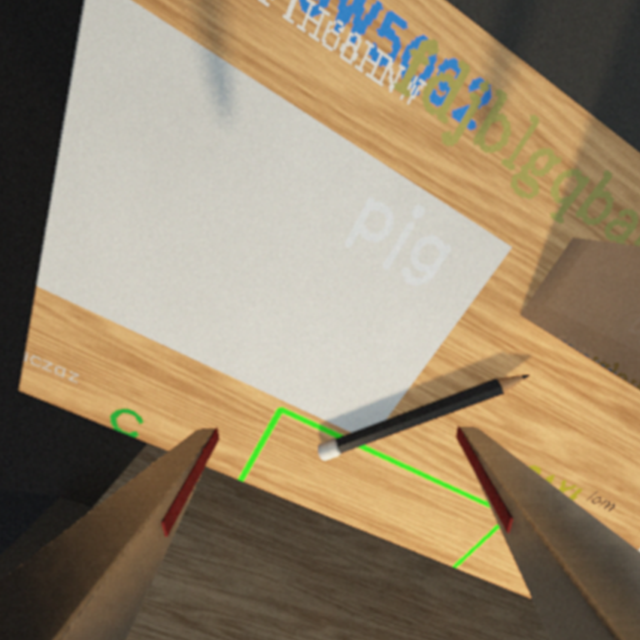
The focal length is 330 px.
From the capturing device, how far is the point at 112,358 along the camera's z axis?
17.3cm

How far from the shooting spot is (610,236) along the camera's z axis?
13.4cm

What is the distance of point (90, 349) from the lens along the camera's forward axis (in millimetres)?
172

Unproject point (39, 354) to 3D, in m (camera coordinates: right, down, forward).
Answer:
(-0.140, 0.019, 0.176)

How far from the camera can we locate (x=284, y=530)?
20.78 inches

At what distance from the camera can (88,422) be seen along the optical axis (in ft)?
3.507

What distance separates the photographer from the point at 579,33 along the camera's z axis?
0.118 metres

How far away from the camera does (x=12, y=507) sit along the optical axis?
122.0 centimetres

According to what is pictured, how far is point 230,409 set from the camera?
0.177 metres

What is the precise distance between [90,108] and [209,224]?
5.6 centimetres

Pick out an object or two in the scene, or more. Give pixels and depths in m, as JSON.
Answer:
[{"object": "pencil", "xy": [418, 415], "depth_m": 0.159}]

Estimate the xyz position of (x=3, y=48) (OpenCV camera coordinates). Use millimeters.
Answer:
(-636, -541, 783)
